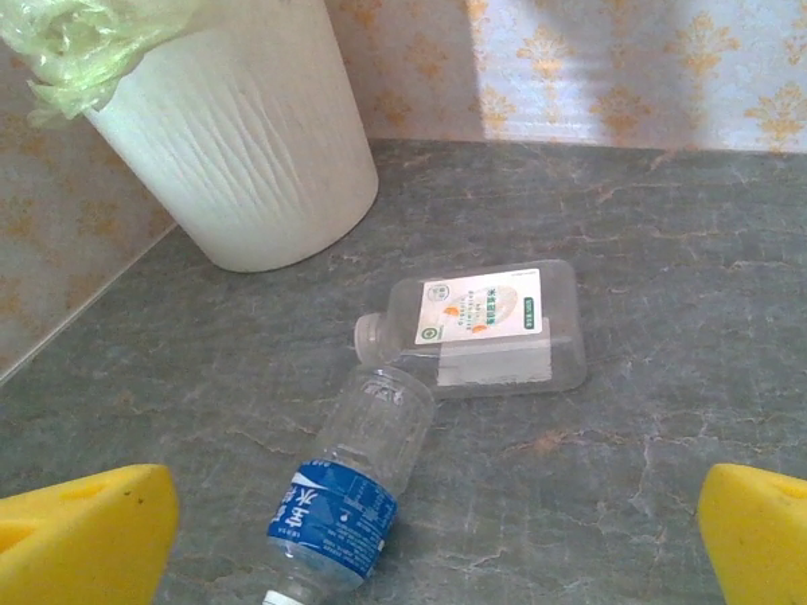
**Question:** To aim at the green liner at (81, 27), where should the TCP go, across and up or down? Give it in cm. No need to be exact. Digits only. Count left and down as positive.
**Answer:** (24, -8)

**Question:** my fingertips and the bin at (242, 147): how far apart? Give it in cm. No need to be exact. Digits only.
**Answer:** 42

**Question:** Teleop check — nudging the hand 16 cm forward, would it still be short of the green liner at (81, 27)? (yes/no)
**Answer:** yes

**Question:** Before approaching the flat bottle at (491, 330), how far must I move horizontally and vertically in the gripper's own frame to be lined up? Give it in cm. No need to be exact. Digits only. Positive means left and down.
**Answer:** (-4, 10)

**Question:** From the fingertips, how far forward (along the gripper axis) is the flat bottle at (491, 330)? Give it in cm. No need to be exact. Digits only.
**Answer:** 24

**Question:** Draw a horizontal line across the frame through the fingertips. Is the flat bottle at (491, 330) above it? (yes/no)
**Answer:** yes

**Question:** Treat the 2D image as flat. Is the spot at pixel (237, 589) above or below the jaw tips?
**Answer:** below

